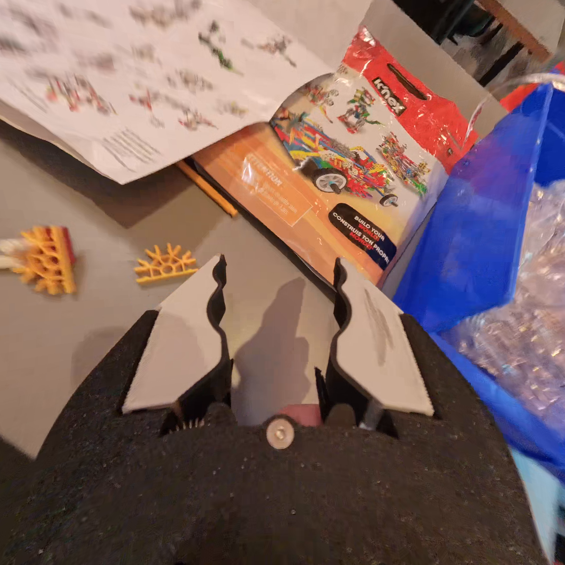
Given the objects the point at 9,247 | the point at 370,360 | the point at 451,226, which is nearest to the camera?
the point at 370,360

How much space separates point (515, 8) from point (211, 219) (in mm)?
1716

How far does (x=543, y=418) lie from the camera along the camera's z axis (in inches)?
6.62

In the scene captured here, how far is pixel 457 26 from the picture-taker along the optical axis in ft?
4.65

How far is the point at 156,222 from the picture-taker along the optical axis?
16.9 cm

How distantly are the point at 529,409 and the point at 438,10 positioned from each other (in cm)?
138.3

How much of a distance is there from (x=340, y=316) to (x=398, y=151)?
255mm

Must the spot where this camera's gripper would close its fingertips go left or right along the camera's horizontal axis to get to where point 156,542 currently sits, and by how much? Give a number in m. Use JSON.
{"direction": "left", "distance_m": 0.021}

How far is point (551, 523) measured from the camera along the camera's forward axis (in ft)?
0.66

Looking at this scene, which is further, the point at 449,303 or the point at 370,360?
the point at 449,303

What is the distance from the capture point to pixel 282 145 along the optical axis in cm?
21.7

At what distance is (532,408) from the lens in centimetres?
17.0

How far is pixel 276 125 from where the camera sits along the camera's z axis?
0.22 meters

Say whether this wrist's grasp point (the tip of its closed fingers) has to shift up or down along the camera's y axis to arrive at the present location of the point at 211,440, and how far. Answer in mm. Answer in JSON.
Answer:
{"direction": "down", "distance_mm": 48}

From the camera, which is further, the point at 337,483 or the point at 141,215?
the point at 141,215

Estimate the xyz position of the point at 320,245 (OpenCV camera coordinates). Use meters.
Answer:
(0.030, -0.029, 0.187)

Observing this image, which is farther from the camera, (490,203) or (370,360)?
(490,203)

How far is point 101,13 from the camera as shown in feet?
0.64

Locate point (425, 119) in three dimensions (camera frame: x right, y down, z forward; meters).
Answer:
(0.185, -0.212, 0.307)

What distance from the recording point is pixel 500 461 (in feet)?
0.17

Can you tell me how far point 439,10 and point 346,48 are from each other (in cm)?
112.8

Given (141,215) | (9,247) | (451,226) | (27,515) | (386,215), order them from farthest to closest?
1. (386,215)
2. (451,226)
3. (141,215)
4. (9,247)
5. (27,515)

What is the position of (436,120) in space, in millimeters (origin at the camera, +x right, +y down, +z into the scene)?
(203, -213, 312)

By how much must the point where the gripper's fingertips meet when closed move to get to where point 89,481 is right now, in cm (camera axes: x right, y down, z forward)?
(-3.9, 5.5, -10.5)

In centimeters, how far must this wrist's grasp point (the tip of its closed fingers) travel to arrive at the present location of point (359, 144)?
18.3

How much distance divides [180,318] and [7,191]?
16.0 cm
